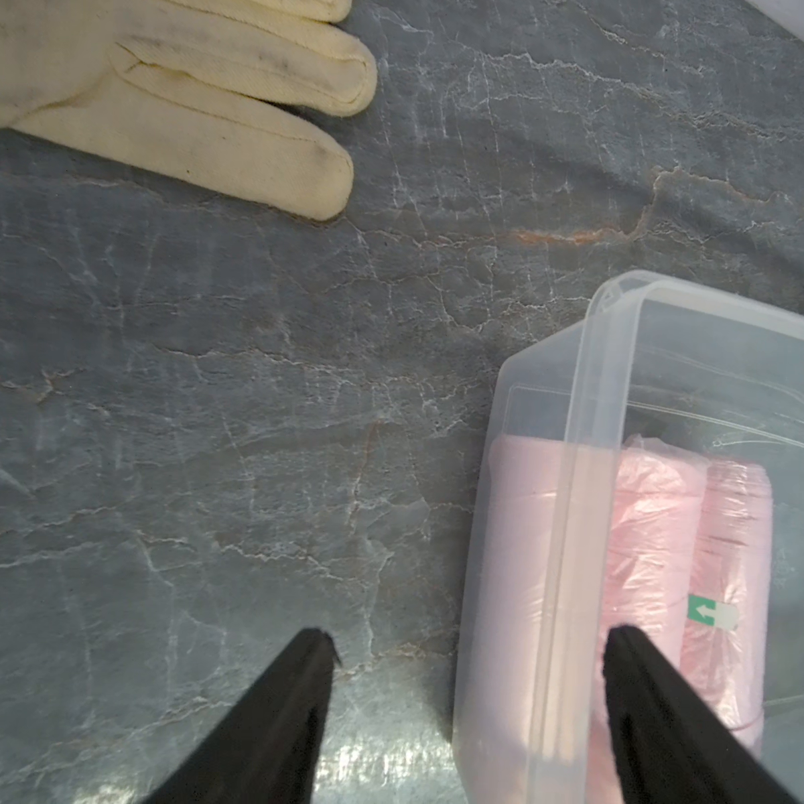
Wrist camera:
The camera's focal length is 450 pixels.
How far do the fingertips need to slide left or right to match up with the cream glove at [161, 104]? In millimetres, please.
left 103 mm
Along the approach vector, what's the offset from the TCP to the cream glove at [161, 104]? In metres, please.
0.120 m
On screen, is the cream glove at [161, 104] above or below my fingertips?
above
